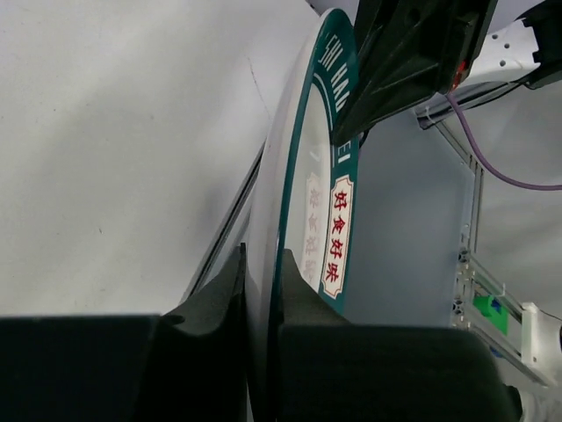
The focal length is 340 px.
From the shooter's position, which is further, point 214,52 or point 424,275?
point 424,275

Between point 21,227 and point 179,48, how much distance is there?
0.944ft

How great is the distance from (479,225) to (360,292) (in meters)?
0.539

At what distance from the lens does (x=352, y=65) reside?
0.627 feet

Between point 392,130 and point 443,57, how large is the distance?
53.0 cm

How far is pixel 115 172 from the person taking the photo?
14.51 inches

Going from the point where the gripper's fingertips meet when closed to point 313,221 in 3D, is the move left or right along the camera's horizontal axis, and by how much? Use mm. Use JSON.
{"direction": "right", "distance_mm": 27}

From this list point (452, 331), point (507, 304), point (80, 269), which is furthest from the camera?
point (507, 304)

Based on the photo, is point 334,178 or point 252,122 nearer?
point 334,178

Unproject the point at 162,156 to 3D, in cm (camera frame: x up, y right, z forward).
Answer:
(6.8, -13.8, 40.5)

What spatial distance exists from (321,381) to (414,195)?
73.3cm

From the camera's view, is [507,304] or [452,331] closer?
[452,331]

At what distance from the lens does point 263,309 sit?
0.090 m

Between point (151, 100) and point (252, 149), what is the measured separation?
145 millimetres

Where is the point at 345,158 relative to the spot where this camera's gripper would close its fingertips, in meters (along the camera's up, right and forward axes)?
(0.055, 0.051, 0.088)

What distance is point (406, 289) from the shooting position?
62.5 centimetres

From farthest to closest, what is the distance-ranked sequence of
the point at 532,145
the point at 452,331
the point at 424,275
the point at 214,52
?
1. the point at 532,145
2. the point at 424,275
3. the point at 214,52
4. the point at 452,331

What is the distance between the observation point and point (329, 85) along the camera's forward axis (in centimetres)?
18.8

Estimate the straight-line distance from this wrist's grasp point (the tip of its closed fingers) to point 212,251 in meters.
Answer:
0.279

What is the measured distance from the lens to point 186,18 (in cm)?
46.6

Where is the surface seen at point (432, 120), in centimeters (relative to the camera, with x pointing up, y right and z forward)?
(20.7, 34.3, 76.6)

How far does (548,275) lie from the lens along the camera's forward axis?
0.920 meters

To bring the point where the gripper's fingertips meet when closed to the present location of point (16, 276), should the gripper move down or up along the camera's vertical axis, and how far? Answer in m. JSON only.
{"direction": "down", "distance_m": 0.038}

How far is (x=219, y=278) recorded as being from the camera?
10.6 cm

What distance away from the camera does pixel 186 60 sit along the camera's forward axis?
1.484 feet

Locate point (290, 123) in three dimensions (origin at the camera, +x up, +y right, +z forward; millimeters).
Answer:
(27, 3, 103)

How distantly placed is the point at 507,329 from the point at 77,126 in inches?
39.13
